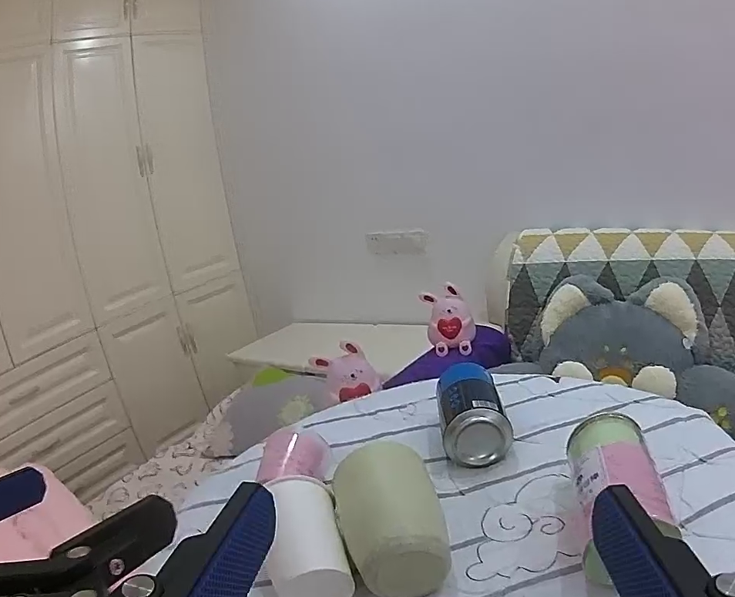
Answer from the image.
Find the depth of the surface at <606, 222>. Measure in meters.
approx. 1.147 m

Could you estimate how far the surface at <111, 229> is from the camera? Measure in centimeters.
approx. 177.4 cm

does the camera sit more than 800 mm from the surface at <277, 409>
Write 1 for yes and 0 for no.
1

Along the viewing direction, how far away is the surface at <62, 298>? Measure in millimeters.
approx. 1610 mm

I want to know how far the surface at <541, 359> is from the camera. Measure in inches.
approx. 39.7 in

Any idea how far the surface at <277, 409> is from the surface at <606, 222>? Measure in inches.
approx. 41.7 in

